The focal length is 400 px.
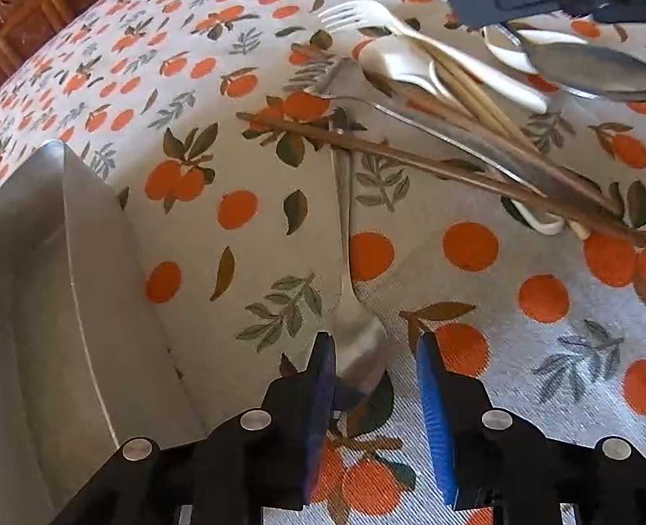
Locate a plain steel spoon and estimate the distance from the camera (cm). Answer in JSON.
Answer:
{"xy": [356, 330], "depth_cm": 14.1}

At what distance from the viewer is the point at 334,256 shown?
157mm

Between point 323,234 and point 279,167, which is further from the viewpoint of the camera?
point 279,167

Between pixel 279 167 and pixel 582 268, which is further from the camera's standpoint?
pixel 279 167

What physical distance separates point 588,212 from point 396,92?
4.02 inches

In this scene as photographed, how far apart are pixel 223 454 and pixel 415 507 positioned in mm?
77

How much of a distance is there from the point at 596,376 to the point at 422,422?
6.4cm

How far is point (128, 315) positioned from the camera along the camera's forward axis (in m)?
0.143

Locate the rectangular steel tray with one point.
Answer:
(28, 298)

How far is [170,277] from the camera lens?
17.6 centimetres

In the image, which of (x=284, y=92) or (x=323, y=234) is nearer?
(x=323, y=234)

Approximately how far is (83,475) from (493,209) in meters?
0.222

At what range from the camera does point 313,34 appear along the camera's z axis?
230 millimetres

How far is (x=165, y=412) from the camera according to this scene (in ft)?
0.403

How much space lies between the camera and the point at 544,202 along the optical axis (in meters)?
0.136

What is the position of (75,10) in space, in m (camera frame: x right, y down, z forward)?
(-0.779, -0.727, 0.838)

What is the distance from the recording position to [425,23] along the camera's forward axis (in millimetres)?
210

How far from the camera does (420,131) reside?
0.566ft

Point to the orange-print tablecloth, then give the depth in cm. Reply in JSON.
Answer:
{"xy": [572, 324], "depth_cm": 12.0}

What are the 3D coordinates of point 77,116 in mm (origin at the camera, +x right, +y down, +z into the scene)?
(-217, -121, 280)
